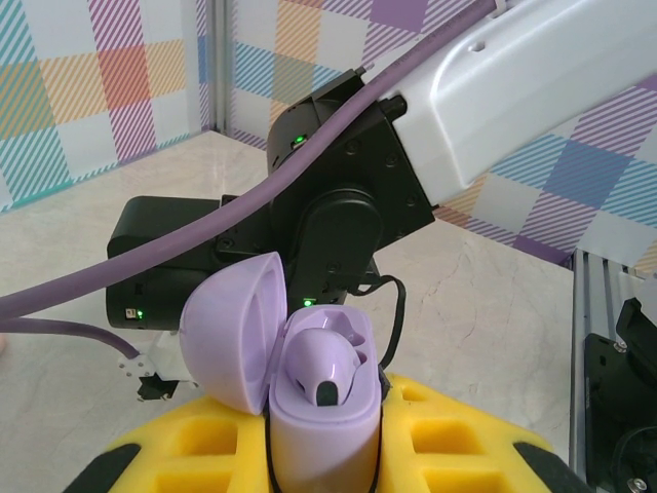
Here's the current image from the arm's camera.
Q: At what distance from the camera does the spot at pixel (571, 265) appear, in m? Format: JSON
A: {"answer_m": 0.649}
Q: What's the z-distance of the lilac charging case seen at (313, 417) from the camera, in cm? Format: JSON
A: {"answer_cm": 6.5}
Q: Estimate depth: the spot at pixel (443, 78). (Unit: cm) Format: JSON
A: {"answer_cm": 15.1}
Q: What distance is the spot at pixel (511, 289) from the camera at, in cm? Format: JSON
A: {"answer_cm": 55.7}
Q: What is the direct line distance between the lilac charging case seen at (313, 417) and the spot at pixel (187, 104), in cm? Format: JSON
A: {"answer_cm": 83.9}
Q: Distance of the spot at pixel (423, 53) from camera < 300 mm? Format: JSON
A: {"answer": true}
